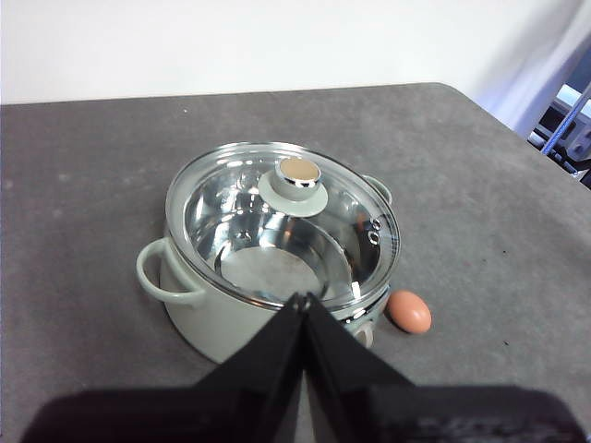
- From the camera's point of view, is the spot at pixel 495,73 or the spot at pixel 473,264 farther away?
(A) the spot at pixel 473,264
(B) the spot at pixel 495,73
- (B)
- the depth at the spot at pixel 260,73?
(A) 143 cm
(B) 87 cm
- (B)
- Quick one: depth of the spot at pixel 386,278?
(A) 57 cm
(B) 40 cm
- (B)
- What's the camera's distance to the spot at pixel 149,198?
(A) 60 cm
(B) 27 cm
- (A)
- I want to know how far the spot at pixel 173,225 is from the camera.
(A) 17 cm
(B) 38 cm
(C) 26 cm
(D) 57 cm
- (B)
- What's the depth to the spot at pixel 507,164?
(A) 189 cm
(B) 89 cm
- (B)
